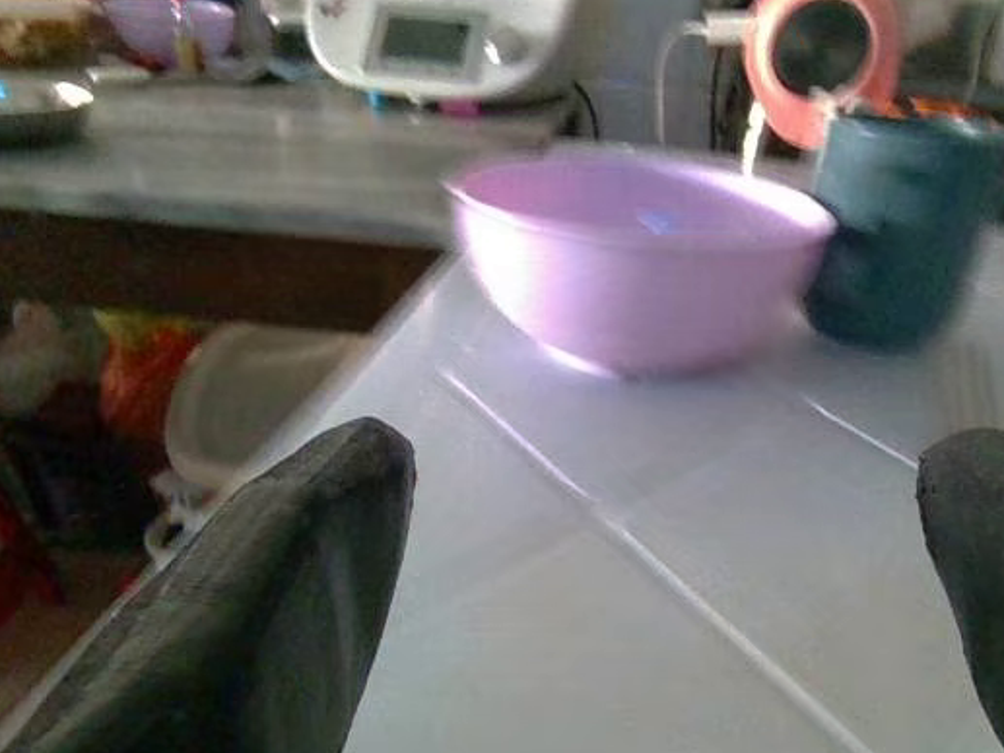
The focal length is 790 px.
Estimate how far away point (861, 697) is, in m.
0.16
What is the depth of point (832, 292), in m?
0.33
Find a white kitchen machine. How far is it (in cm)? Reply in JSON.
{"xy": [422, 28], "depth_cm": 80.7}
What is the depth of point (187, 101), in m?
0.76
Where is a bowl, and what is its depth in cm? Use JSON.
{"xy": [641, 264], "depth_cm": 23.9}
